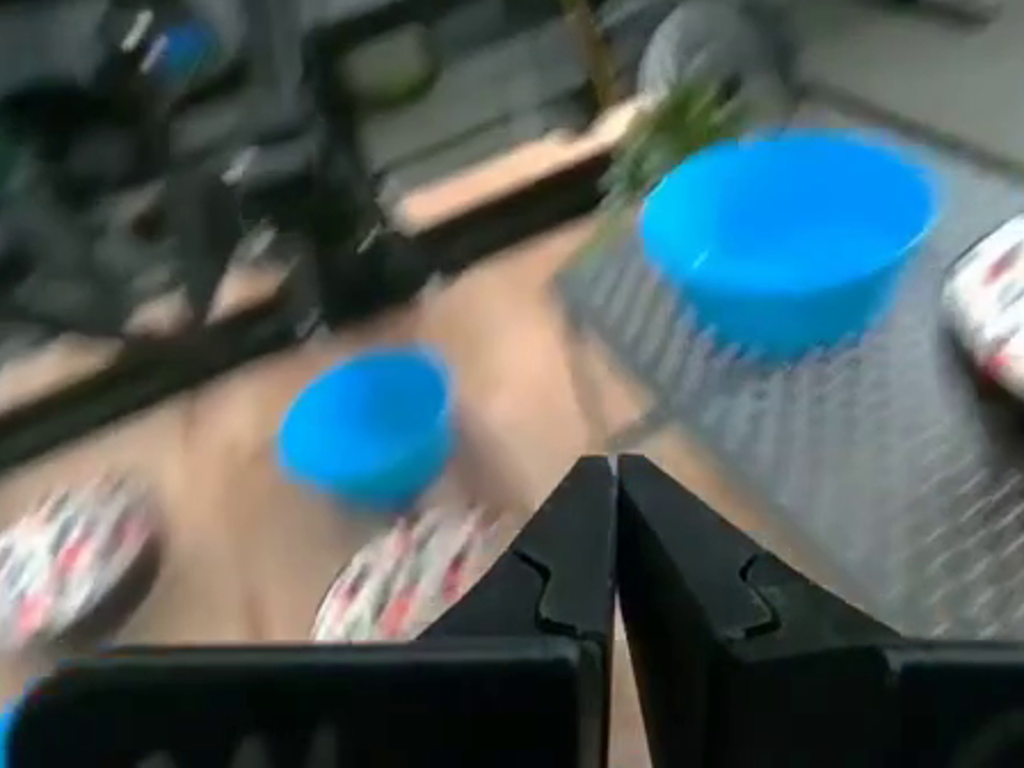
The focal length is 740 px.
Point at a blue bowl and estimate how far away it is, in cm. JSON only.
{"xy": [787, 220], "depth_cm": 36.9}
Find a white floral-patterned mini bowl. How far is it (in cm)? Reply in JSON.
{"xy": [60, 581], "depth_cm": 47.6}
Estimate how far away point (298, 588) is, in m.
0.452
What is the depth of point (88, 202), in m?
0.336
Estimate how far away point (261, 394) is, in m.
0.613
